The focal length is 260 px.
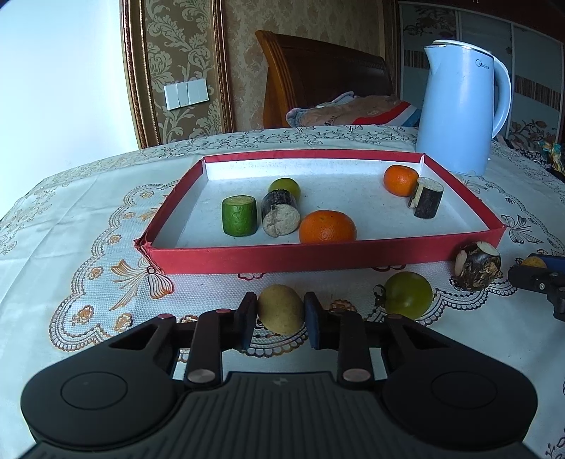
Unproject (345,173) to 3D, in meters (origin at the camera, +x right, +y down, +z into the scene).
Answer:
(0.089, -0.082, 0.340)

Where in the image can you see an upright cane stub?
[427, 197]

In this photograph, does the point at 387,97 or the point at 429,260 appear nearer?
the point at 429,260

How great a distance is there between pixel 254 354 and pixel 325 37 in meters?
1.804

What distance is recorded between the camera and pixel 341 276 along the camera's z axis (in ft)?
0.638

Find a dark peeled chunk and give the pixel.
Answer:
(476, 265)

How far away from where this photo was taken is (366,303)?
0.566 feet

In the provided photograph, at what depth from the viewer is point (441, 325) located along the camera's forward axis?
5.88 inches

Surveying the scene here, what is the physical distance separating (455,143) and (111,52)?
90.8cm

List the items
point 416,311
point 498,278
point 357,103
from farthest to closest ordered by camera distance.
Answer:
point 357,103 > point 498,278 > point 416,311

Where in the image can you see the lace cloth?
(81,226)

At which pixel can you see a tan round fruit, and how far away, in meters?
(280, 309), 0.137 meters

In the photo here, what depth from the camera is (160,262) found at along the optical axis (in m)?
0.186

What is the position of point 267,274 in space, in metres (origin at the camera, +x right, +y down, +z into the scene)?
(-0.009, 0.030, 0.201)

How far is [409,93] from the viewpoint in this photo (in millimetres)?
2824

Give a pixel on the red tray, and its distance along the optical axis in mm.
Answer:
(317, 256), 187 mm

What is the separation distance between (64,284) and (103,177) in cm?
29.6

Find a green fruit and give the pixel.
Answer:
(286, 188)

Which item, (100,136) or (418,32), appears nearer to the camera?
(100,136)

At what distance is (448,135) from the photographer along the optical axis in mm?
349

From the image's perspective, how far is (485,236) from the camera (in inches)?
7.07

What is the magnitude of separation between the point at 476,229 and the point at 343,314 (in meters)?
0.224

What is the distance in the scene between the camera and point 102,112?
61.3 cm
